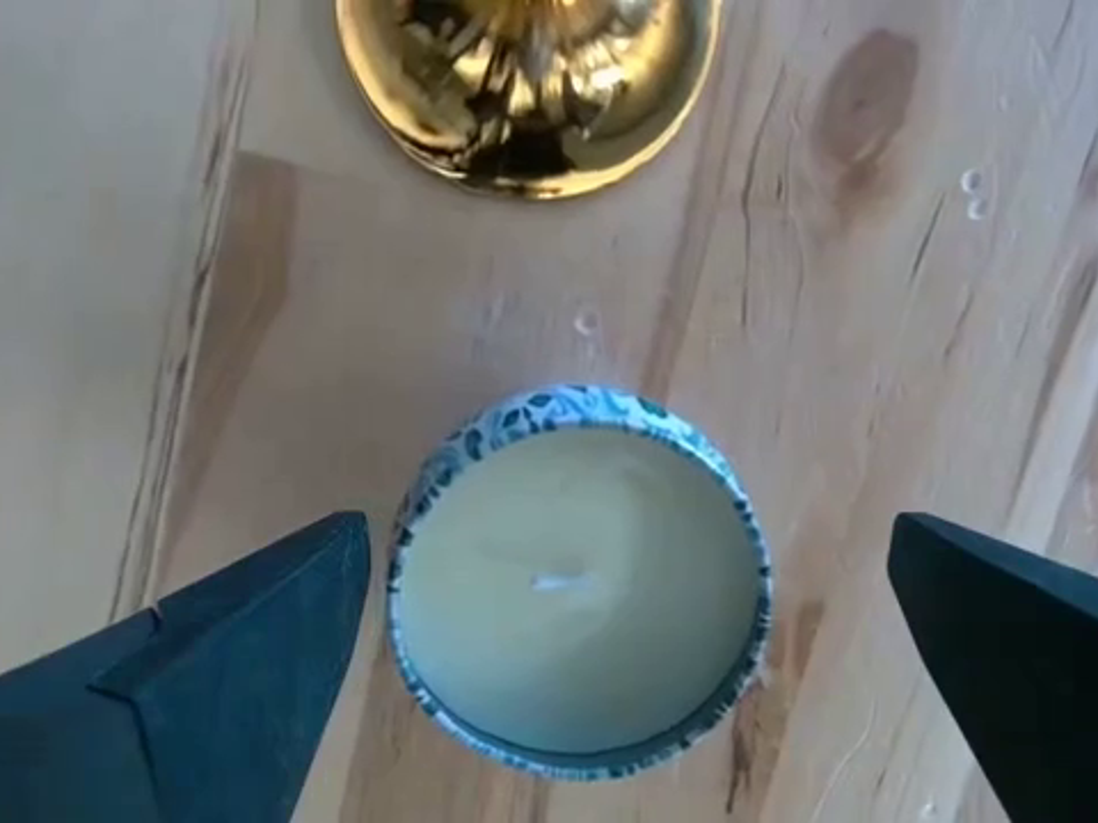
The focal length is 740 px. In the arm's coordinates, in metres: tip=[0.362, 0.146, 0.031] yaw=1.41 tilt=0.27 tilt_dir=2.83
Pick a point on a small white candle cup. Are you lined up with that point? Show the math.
Small white candle cup: at (577, 602)
Spot straight below the gripper: (639, 525)
Offset right in the picture: about -0.009 m
Offset up in the picture: about -0.014 m
Picture right, in the arm's axes = (cos(yaw), sin(yaw)) = (cos(1.41), sin(1.41)) = (0.160, 0.987)
Picture up, in the arm's axes = (-sin(yaw), cos(yaw)) = (-0.987, 0.160)
Move = offset right * picture right + offset up * picture up = -0.009 * (0.160, 0.987) + (-0.014) * (-0.987, 0.160) = (0.012, -0.011) m
Goal = tip + move = (0.362, 0.146) + (0.012, -0.011) = (0.374, 0.135) m
Distance to move = sqrt(0.012^2 + (-0.011)^2) = 0.016 m
Lined up (within 0.02 m)? 0.016 < 0.02, so yes
